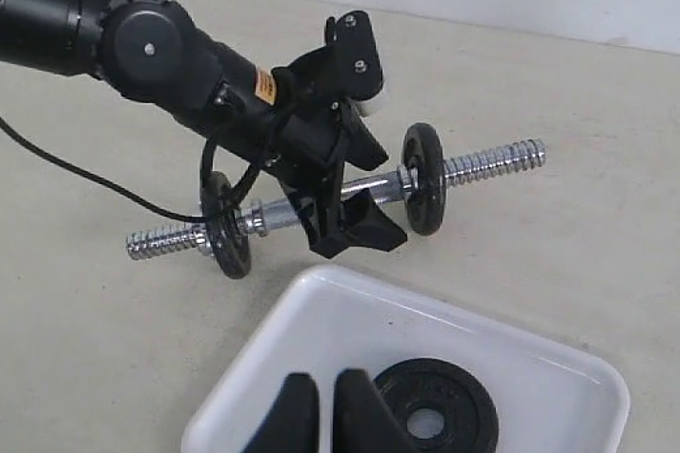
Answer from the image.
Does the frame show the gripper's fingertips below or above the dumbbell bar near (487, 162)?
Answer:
The gripper's fingertips appear below the dumbbell bar near (487, 162) in the frame.
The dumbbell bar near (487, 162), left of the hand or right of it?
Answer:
Going by the photo, right.
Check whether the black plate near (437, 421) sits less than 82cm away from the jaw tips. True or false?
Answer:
true
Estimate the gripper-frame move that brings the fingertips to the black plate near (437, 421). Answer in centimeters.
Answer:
Shift 7.8cm right, 19.2cm down and 26.4cm forward.
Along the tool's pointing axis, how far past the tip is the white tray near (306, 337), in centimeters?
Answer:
Around 34.6cm to go.
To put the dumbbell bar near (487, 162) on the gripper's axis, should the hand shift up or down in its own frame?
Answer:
Go down.
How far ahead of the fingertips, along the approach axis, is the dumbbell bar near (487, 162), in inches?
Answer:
About 16.0in, forward only.
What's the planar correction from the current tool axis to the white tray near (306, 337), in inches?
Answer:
Move 0.5in left and 6.8in down.
